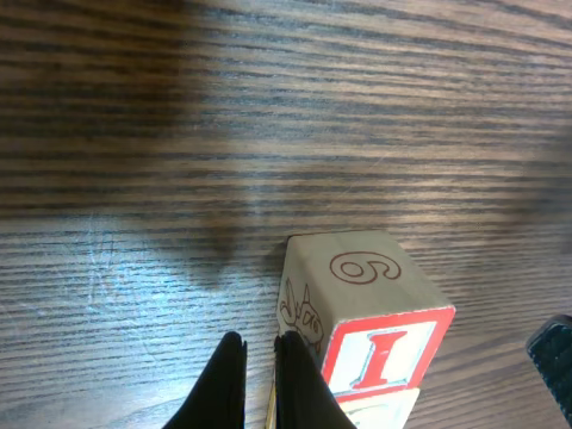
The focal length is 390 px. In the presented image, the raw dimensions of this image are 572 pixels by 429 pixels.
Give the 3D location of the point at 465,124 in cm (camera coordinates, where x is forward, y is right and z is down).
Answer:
(10.0, 4.5, -2.3)

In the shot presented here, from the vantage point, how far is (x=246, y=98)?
7.9 cm

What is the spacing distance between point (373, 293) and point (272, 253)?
0.096 ft

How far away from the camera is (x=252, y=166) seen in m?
0.088

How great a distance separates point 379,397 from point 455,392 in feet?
0.332

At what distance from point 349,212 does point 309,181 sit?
0.016m

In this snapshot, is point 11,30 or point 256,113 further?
point 256,113

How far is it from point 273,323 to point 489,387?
0.418ft

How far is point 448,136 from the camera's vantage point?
3.97 inches

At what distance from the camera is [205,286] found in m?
0.103

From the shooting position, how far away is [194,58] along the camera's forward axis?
73 millimetres

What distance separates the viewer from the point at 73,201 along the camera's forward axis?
0.261ft

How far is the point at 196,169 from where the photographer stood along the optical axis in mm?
84

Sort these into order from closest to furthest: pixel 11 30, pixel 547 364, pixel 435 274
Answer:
pixel 11 30 → pixel 547 364 → pixel 435 274

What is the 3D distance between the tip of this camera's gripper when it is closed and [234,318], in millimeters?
19

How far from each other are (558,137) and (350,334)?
0.083m

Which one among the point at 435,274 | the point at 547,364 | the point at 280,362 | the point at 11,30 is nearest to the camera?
the point at 11,30

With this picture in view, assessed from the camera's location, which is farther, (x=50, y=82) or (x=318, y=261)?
(x=318, y=261)

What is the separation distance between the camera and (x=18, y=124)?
69mm

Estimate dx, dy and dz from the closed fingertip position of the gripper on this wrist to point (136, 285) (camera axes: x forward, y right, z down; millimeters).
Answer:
(1, -30, -16)

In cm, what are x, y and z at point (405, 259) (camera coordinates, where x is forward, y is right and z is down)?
(10.0, 3.0, 1.1)

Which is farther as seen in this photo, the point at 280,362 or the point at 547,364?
the point at 547,364

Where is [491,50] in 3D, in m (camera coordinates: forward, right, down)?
(0.091, 0.047, -0.037)

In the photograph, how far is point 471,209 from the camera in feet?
0.385

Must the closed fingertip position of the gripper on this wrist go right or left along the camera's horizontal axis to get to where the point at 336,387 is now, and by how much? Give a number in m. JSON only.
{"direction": "right", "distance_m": 0.020}

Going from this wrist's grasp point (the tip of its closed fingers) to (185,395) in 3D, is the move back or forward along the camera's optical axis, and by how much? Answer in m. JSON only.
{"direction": "forward", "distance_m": 0.030}
